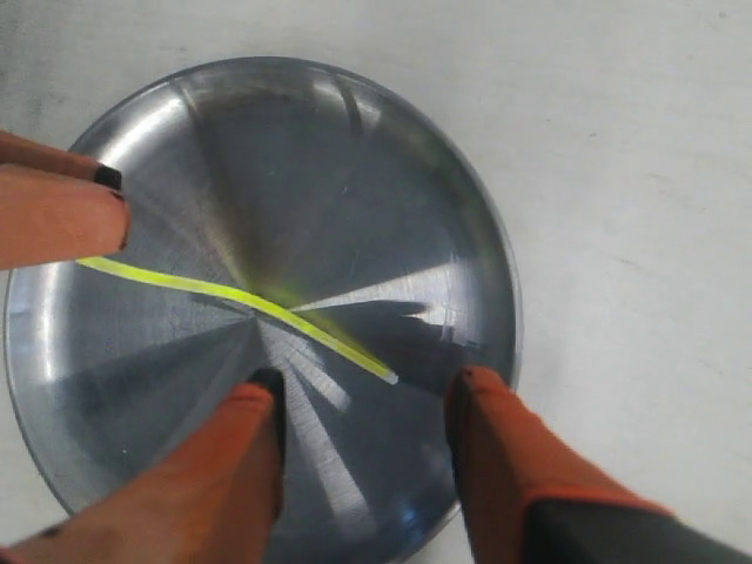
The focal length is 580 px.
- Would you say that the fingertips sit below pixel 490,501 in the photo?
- No
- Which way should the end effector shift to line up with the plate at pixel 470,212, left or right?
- Right
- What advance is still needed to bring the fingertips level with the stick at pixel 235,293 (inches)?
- 6.5 in
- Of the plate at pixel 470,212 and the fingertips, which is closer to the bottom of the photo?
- The fingertips
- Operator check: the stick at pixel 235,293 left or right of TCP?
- Left
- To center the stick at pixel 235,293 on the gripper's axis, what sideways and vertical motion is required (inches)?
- 2.6 in to the left / 1.8 in down
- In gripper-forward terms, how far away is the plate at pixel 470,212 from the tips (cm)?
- 15.5 cm
